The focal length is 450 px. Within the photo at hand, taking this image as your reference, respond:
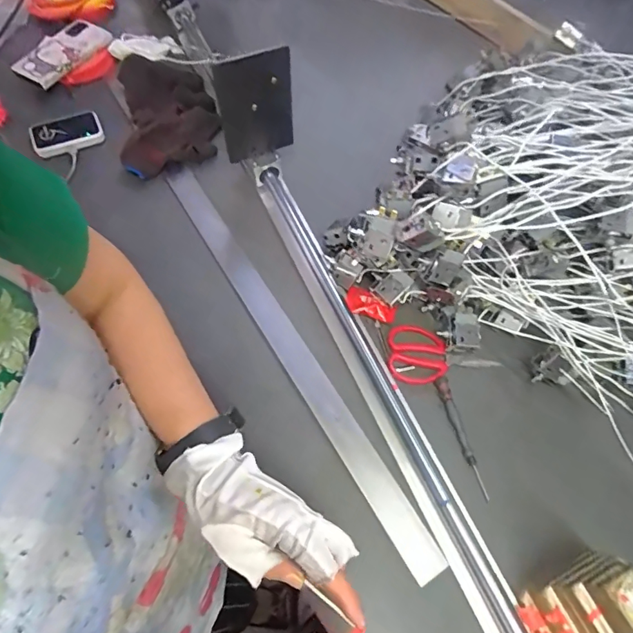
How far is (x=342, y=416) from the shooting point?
533 millimetres

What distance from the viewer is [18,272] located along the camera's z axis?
24.6 centimetres

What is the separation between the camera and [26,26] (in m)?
0.865

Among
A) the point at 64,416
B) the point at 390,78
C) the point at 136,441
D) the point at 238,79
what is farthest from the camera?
the point at 390,78

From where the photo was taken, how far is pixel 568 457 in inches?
21.10

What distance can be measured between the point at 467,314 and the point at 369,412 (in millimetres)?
177

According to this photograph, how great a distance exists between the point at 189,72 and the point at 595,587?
2.943ft

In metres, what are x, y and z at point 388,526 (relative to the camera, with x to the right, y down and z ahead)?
(0.076, 0.223, 0.481)

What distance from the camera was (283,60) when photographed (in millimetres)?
555

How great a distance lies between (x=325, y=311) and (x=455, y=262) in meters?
0.174

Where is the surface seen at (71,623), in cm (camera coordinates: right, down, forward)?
(-14.1, 17.7, 26.2)

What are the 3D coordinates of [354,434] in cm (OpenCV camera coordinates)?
(4.4, 13.6, 52.5)

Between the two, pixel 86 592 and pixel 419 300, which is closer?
pixel 86 592

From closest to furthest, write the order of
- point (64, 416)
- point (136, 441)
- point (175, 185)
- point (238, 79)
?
point (64, 416) < point (136, 441) < point (238, 79) < point (175, 185)

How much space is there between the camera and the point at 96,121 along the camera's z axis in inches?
28.75

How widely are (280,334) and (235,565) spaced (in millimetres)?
309

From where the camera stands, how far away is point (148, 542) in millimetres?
331

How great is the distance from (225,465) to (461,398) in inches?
13.82

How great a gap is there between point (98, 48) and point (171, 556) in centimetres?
83.5

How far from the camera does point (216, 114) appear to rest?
2.488 ft

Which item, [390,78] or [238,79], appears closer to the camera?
[238,79]

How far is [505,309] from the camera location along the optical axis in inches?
22.68

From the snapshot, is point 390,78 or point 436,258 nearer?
point 436,258
